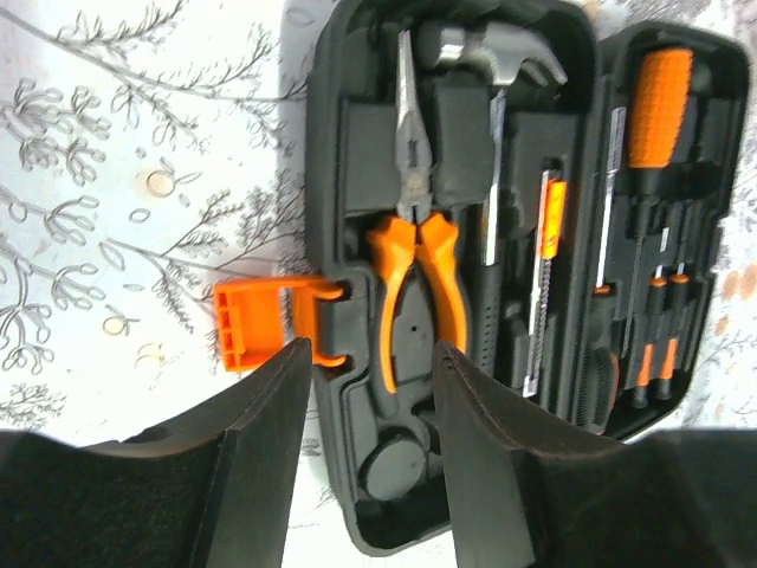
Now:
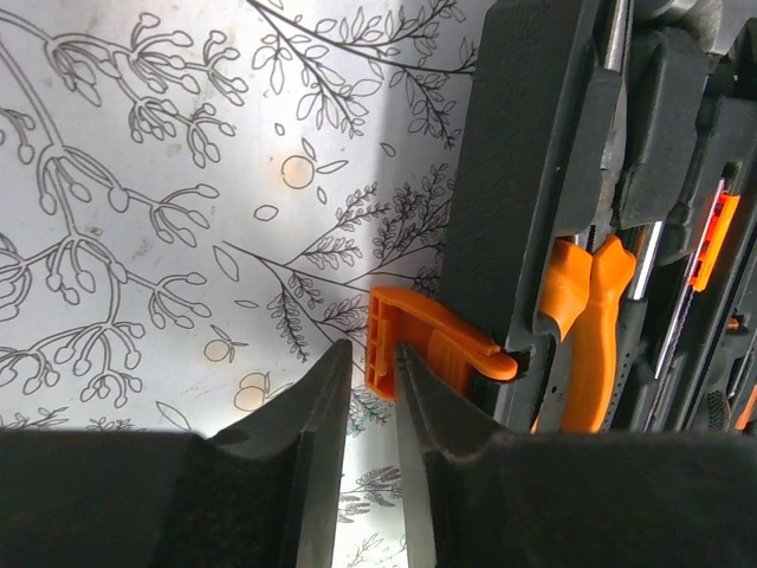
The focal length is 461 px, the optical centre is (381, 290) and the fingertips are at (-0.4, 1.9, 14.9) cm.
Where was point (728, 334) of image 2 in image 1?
[595, 296]
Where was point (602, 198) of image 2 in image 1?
[417, 185]
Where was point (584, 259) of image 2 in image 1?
[407, 228]
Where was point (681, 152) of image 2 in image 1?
[480, 151]
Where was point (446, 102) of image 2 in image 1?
[278, 122]
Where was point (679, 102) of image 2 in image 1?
[463, 118]
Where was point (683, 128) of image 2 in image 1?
[474, 135]
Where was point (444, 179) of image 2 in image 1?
[289, 180]
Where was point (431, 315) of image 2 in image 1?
[279, 283]
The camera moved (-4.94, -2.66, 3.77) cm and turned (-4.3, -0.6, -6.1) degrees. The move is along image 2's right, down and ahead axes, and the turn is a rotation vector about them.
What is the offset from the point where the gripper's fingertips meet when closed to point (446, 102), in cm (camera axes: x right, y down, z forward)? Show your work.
Same point in image 1: (278, 122)
Lens distortion: small
Without the rotation = (278, 122) rotated by (4.3, 0.6, 6.1) degrees = (301, 72)
Disparity in x = 301 - 446 = -145 px
Pixels from centre = 301 - 381 = -80 px
Depth = (focal length · move right - pixels from centre · move ahead) / disparity = (461 · (-4.94) - (-80) · 3.77) / (-145) = (-2277.34 - (-301.6)) / (-145) = -1975.74 / (-145) = 13.6 cm
Right of the camera = (x - centre x) · depth / focal length = (446 - 381) · 13.6 / 461 = 1.9 cm
Down from the camera = (y - centre y) · depth / focal length = (102 - 290) · 13.6 / 461 = -5.5 cm
Offset = (right, down, depth) - fingertips = (1.9, -5.5, 13.6) - (-0.4, 1.9, 14.9) = (2.3, -7.4, -1.3) cm
Would the fingertips close on that exact spot? no
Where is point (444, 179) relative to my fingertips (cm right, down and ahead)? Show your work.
Same point in image 1: (289, 180)
Lens distortion: small
Without the rotation = (289, 180) rotated by (4.3, 0.6, 6.1) degrees = (306, 134)
Disparity in x = 306 - 444 = -138 px
Pixels from centre = 306 - 381 = -75 px
Depth = (focal length · move right - pixels from centre · move ahead) / disparity = (461 · (-4.94) - (-75) · 3.77) / (-138) = (-2277.34 - (-282.75)) / (-138) = -1994.59 / (-138) = 14.5 cm
Right of the camera = (x - centre x) · depth / focal length = (444 - 381) · 14.5 / 461 = 2.0 cm
Down from the camera = (y - centre y) · depth / focal length = (179 - 290) · 14.5 / 461 = -3.5 cm
Offset = (right, down, depth) - fingertips = (2.0, -3.5, 14.5) - (-0.4, 1.9, 14.9) = (2.4, -5.4, -0.4) cm
Would the fingertips close on that exact spot? no
